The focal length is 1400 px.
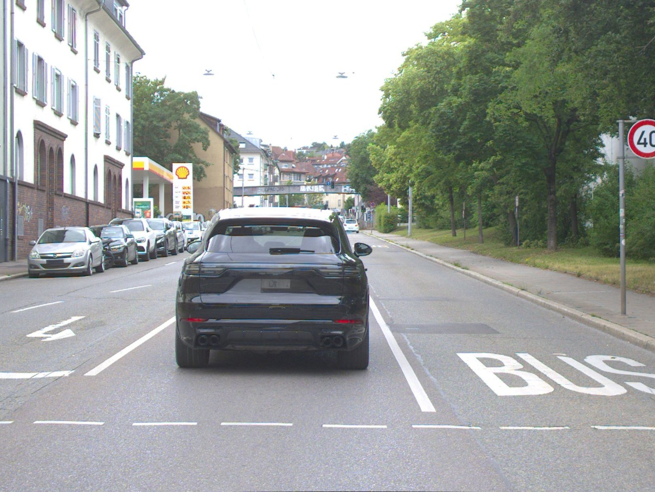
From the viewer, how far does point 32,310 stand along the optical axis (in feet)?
80.2

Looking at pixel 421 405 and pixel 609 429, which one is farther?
pixel 421 405

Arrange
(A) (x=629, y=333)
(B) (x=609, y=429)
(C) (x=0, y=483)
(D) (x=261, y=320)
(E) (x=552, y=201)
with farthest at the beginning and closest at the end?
(E) (x=552, y=201)
(A) (x=629, y=333)
(D) (x=261, y=320)
(B) (x=609, y=429)
(C) (x=0, y=483)

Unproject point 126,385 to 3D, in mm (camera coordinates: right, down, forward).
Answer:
(-1882, 1296, 13168)

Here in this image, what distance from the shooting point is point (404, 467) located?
903 centimetres

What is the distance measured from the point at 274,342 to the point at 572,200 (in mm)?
34158

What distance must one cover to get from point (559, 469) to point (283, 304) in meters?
4.76

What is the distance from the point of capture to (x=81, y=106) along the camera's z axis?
59.3m

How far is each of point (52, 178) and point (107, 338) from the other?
1445 inches

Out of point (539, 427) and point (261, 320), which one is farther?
point (261, 320)

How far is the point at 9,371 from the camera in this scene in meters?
14.7

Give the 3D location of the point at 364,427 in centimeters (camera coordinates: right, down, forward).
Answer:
(28, 138, 1075)

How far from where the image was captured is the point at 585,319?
22.1 m

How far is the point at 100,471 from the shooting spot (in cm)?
880

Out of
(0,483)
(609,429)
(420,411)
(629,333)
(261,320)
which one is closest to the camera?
(0,483)

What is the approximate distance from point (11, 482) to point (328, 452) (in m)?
2.24

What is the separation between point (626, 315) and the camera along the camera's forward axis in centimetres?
2162

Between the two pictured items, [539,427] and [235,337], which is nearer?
[539,427]

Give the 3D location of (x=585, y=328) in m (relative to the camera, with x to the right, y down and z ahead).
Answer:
(3.87, 1.23, 20.97)

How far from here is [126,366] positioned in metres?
14.8

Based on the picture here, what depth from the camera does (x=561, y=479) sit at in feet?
28.4

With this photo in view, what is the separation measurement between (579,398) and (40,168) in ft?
134

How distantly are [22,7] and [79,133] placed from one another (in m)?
11.5
